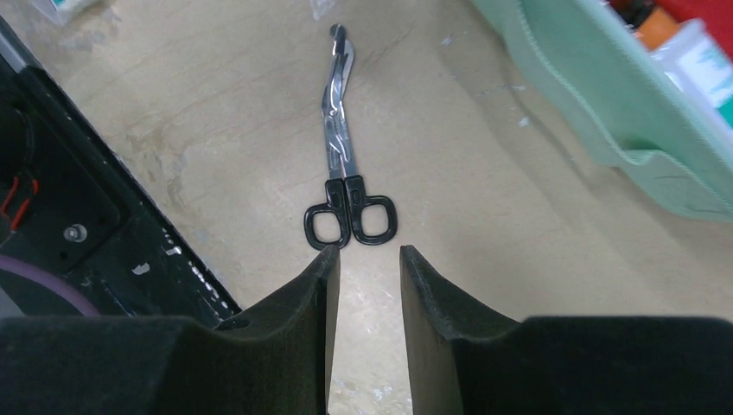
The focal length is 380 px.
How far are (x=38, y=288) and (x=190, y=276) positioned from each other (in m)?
0.116

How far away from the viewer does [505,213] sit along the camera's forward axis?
0.245 meters

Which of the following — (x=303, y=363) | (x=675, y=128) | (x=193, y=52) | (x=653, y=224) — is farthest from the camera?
(x=193, y=52)

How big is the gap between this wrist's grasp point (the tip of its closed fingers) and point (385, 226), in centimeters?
10.5

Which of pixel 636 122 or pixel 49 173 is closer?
pixel 636 122

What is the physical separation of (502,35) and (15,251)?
37.3 cm

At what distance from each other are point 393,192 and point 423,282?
153 mm

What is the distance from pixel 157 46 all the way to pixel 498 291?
28.8cm

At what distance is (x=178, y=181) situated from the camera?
267mm

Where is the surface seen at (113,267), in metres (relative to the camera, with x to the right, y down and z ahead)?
(-0.191, 0.039, 0.272)

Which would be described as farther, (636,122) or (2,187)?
(2,187)

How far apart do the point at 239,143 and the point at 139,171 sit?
0.258 feet

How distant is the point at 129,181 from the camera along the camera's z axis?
0.271 m

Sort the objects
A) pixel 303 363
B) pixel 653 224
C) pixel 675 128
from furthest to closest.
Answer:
pixel 653 224
pixel 675 128
pixel 303 363

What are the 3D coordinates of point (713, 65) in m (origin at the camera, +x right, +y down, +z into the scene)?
(0.163, -0.071, 0.178)

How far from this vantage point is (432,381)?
0.071 m

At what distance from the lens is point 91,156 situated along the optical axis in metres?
0.268

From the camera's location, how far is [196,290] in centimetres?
27.0

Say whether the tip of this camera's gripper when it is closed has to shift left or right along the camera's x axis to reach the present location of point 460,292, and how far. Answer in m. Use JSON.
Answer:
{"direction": "right", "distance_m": 0.024}

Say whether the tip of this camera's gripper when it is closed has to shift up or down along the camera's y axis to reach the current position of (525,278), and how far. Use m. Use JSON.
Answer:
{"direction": "down", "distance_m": 0.028}

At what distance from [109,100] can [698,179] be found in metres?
0.360

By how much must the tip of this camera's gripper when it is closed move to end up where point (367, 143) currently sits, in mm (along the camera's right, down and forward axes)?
(-2, -62, 100)

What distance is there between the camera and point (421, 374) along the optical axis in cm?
8.6

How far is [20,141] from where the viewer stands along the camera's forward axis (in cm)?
25.0

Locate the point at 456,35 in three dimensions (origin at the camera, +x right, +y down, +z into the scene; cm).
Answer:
(5.3, -11.3, 23.8)

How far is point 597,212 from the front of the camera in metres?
0.239
